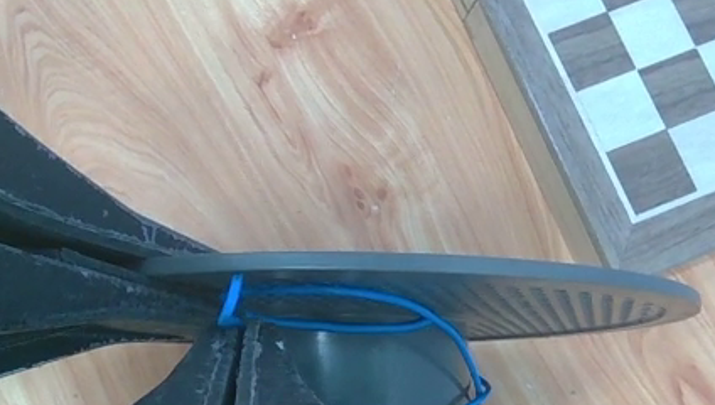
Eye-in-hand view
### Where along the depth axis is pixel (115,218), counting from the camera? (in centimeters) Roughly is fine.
~13 centimeters

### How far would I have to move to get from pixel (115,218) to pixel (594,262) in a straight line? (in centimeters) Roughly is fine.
~25 centimeters

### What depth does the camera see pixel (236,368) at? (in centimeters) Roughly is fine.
~11 centimeters

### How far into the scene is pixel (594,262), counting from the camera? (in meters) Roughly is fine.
~0.33 meters

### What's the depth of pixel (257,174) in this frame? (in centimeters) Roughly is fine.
~33 centimeters

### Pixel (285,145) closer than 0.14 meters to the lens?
nope

